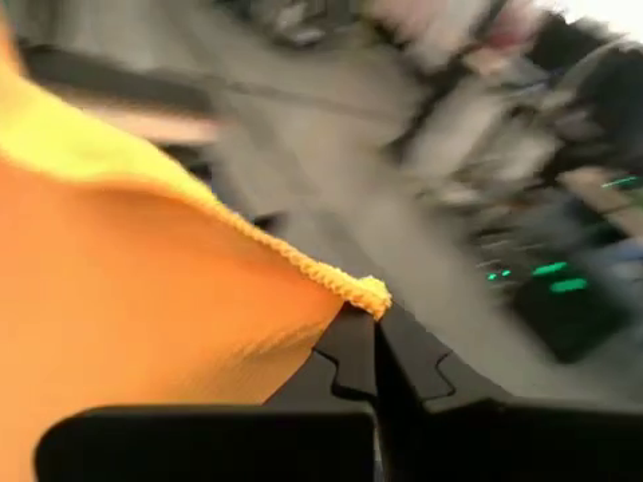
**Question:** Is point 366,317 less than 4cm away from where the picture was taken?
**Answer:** no

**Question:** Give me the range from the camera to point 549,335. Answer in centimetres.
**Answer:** 260.1cm or so.

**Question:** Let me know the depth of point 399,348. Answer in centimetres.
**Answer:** Roughly 7.6cm.

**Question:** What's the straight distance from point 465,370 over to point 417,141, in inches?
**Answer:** My estimate is 135.7in.

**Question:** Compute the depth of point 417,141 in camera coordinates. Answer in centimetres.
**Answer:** Point 417,141 sits about 334.8cm away.

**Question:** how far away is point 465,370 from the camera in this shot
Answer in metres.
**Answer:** About 0.068m.

